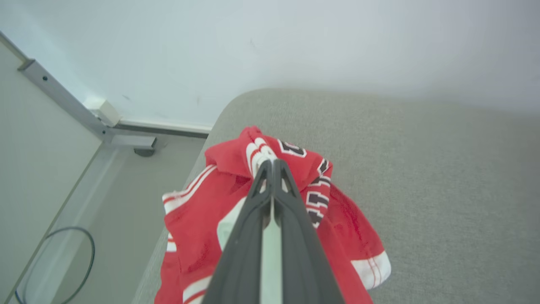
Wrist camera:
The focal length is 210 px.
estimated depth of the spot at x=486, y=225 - 224 millimetres.
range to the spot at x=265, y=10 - 374 millimetres.
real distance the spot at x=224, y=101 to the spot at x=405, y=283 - 532 millimetres.
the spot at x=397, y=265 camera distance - 209 millimetres.
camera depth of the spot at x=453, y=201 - 243 millimetres.
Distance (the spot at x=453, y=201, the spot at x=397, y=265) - 116 millimetres.
